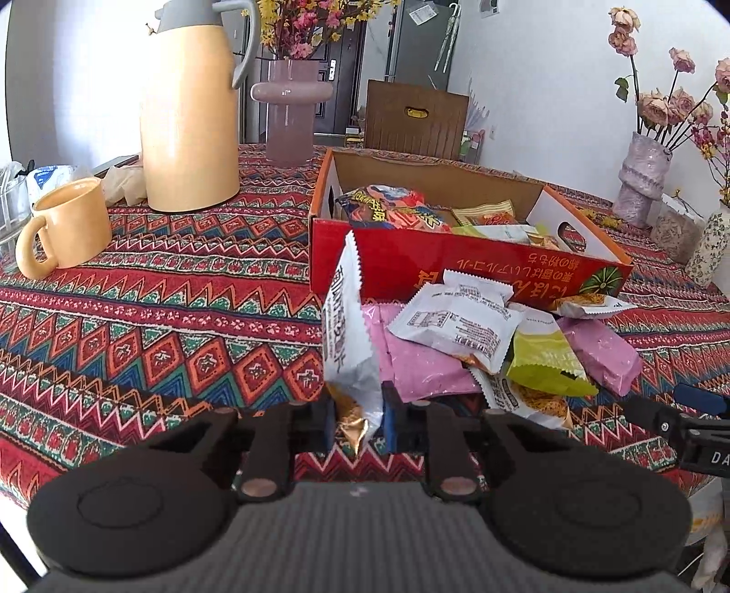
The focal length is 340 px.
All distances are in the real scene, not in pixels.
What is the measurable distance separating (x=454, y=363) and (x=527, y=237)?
21.6cm

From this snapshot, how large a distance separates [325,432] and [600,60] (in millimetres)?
1504

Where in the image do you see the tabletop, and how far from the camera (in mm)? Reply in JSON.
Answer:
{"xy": [159, 319], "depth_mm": 240}

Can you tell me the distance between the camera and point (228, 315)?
25.6 cm

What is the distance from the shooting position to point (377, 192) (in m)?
0.328

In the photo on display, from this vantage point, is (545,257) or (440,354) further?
(545,257)

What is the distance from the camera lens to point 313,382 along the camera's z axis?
21.6 cm

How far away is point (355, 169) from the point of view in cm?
43.7

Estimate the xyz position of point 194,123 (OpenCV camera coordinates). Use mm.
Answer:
(-201, -220, 337)

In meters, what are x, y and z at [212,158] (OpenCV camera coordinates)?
(-0.189, -0.188, 0.380)

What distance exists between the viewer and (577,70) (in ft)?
3.080

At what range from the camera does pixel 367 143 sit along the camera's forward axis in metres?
1.231

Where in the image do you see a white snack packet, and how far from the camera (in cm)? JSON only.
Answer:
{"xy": [347, 329], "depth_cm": 11.2}

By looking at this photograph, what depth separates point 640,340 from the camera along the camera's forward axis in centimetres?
28.6

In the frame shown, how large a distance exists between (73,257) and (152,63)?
0.250 meters

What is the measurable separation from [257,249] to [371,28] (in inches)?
189.24

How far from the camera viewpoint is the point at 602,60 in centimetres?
77.6

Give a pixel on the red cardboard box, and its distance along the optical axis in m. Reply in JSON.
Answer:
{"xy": [458, 264], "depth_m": 0.268}

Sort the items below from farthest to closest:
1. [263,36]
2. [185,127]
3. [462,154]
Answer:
[462,154] > [263,36] > [185,127]

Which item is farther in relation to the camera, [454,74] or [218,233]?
[454,74]
